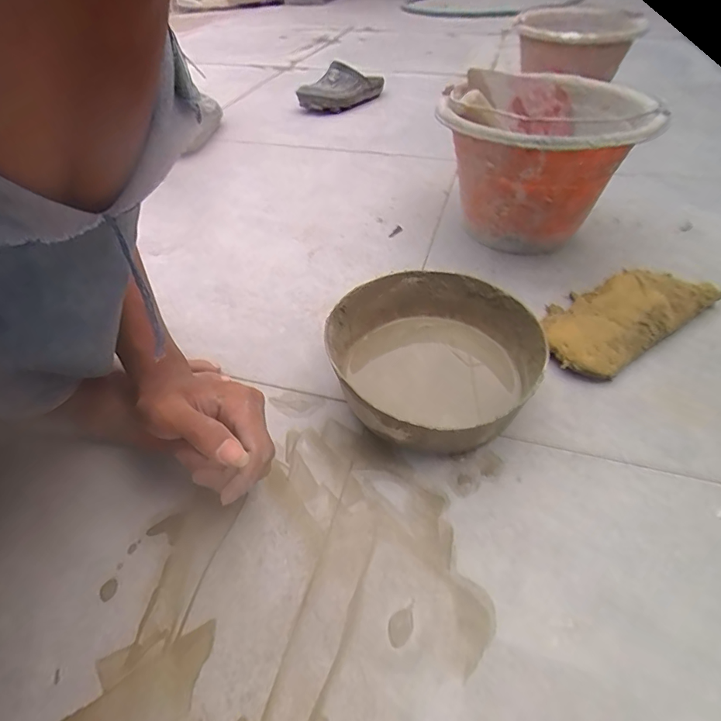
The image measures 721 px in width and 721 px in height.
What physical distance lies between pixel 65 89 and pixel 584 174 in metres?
0.48

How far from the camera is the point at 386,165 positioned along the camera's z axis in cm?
77.9

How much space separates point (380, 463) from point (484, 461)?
0.09 meters

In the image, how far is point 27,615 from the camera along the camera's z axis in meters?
0.30

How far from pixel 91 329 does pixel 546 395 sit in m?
0.37

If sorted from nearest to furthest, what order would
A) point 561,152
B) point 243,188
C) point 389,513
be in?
point 389,513, point 561,152, point 243,188

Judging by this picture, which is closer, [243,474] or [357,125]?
[243,474]

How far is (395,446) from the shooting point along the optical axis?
0.38m

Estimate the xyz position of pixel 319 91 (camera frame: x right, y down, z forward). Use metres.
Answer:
(-0.087, -0.578, 0.958)

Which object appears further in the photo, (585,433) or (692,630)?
(585,433)

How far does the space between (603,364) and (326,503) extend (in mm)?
287

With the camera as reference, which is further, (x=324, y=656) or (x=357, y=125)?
(x=357, y=125)

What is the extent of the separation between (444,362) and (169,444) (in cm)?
26.4

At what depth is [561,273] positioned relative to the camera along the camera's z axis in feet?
1.86

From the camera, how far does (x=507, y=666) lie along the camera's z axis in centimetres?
27.4

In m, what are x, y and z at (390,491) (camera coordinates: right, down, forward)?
(0.024, 0.104, 0.356)

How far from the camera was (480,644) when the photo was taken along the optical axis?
0.922ft

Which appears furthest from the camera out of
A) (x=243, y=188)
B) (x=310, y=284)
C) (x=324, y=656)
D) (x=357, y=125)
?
(x=357, y=125)

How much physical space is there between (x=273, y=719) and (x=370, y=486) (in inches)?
6.21

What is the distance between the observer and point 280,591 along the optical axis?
308mm

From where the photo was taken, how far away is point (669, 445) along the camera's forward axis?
0.38 m

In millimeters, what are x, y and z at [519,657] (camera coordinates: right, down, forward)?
(99, 185, 278)

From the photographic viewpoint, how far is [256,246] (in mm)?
617
